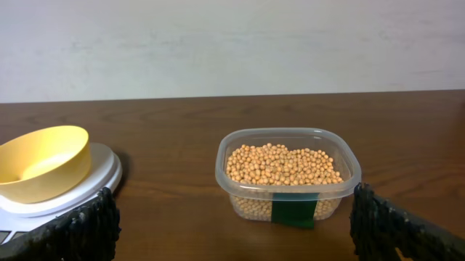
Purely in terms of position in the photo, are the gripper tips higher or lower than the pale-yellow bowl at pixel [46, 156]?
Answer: lower
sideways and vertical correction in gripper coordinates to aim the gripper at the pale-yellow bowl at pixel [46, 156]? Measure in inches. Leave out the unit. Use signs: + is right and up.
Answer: -10.5, -4.1
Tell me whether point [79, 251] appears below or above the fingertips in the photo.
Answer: below
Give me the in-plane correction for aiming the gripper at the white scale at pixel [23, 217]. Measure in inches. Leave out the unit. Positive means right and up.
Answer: -9.5, -5.3
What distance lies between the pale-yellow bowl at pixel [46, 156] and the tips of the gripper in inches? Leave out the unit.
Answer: 14.1
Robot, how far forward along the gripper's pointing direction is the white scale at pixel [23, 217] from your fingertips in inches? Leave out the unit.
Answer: 5.2
